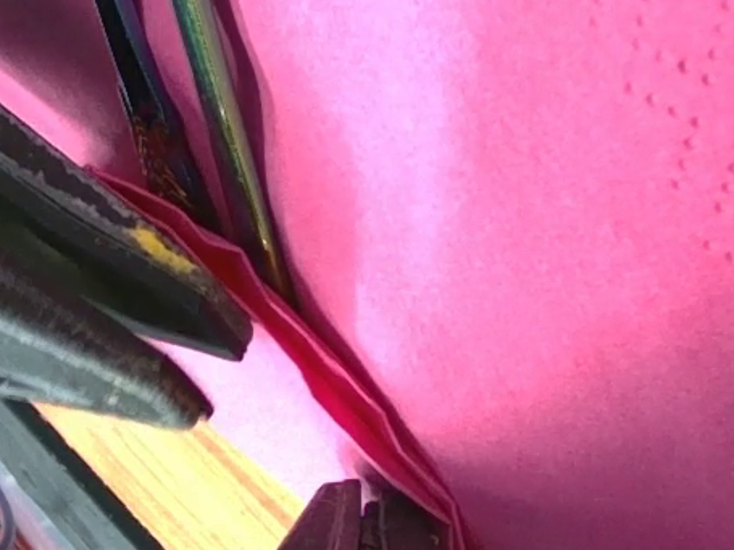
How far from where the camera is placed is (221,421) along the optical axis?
19.1 cm

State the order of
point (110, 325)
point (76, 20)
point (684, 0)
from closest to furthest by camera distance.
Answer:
point (684, 0)
point (110, 325)
point (76, 20)

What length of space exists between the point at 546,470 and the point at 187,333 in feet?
0.147

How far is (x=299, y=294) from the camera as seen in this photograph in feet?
0.436

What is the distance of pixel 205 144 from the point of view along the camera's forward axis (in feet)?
0.422

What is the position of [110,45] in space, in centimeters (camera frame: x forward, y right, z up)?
(12.6, -3.0, 2.7)

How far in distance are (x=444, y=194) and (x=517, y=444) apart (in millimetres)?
31

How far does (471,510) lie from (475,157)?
57 mm

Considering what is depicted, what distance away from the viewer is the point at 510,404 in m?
0.107

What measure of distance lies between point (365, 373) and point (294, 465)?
49mm

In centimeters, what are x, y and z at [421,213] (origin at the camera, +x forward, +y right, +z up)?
(10.0, 0.5, 0.6)

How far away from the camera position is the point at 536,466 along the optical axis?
11.0 cm

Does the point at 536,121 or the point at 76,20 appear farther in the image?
the point at 76,20

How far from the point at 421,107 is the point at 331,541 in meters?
0.052

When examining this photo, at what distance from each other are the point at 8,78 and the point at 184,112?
62mm

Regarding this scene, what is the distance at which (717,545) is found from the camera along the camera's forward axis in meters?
0.092

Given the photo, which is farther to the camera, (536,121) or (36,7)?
(36,7)

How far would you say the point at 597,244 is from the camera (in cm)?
8.3

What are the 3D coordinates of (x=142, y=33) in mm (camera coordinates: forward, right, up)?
(122, -26, 27)

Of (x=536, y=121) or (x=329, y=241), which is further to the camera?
(x=329, y=241)

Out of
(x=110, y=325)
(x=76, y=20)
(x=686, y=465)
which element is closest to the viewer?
(x=686, y=465)

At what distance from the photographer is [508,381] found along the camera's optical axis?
0.105 meters

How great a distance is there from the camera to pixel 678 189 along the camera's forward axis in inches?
2.88
